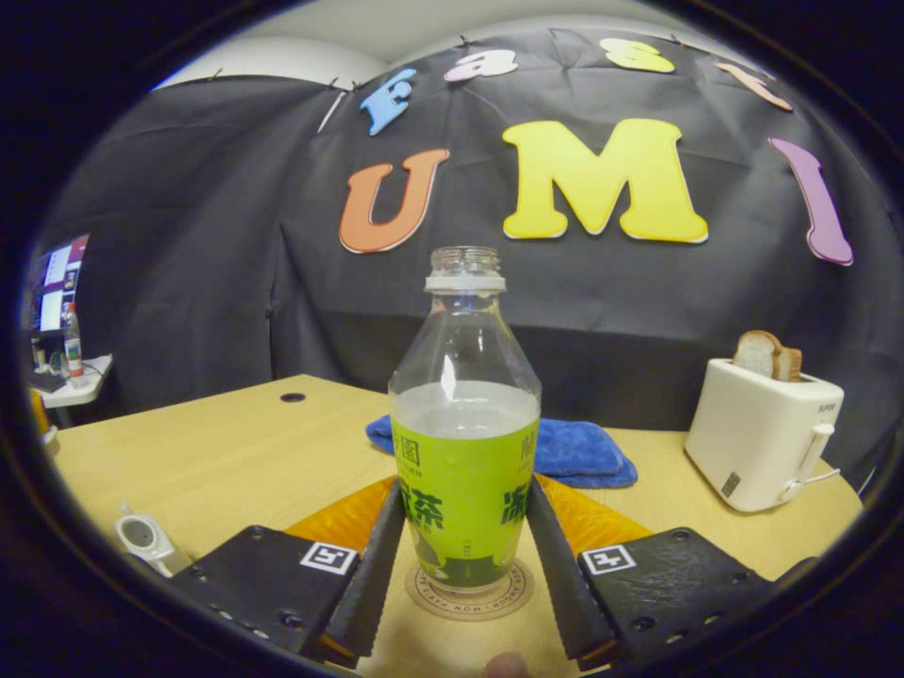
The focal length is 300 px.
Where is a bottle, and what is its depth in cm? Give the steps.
Position in the image: (461, 384)
Edges: (392, 420), (538, 420)
Span in pixels = 538 - 392 = 146 px
Real span ≈ 5.1 cm
Depth = focal length * real span / span in pixels = 300 * 5.1 / 146 = 10.5 cm
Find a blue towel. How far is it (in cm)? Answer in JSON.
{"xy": [578, 455], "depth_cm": 33.0}
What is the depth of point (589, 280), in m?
0.452
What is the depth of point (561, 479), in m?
0.311
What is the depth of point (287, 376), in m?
0.877
